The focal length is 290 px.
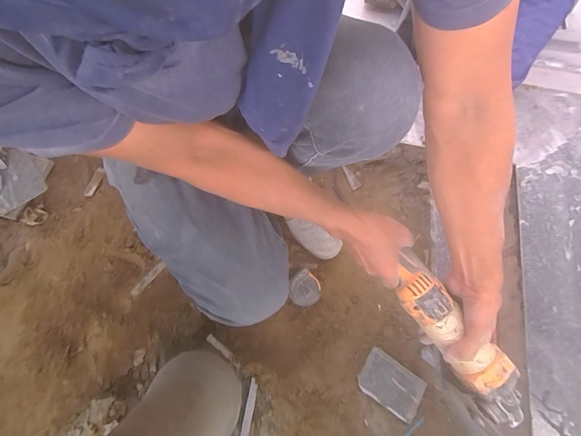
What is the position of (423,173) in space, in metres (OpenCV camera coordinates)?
(0.341, -0.115, 0.773)

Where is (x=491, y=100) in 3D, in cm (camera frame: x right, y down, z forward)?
(19.1, -11.3, 28.9)

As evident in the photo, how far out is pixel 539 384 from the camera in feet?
1.76

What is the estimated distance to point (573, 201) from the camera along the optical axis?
655 mm

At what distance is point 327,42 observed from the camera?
174 millimetres

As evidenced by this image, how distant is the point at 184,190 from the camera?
371 mm

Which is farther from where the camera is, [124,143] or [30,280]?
[30,280]

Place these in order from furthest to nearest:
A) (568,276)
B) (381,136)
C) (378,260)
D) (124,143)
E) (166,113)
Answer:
(568,276)
(378,260)
(381,136)
(124,143)
(166,113)

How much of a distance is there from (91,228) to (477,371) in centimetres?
81.1

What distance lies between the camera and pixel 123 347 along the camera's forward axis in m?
0.58

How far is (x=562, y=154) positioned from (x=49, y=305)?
1.18 m

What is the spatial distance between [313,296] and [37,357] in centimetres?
56.8

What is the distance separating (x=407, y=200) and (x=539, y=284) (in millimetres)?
299

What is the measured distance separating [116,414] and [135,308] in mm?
186

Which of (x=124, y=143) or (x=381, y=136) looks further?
(x=381, y=136)

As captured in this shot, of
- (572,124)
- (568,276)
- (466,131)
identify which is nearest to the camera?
(466,131)

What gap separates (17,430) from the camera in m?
0.52

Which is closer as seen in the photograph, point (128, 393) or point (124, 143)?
point (124, 143)

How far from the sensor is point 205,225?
0.38m

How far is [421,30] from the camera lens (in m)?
0.25

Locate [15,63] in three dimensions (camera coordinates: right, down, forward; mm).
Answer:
(-141, -79, 143)

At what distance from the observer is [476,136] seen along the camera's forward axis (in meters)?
0.31

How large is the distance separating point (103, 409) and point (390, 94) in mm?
659
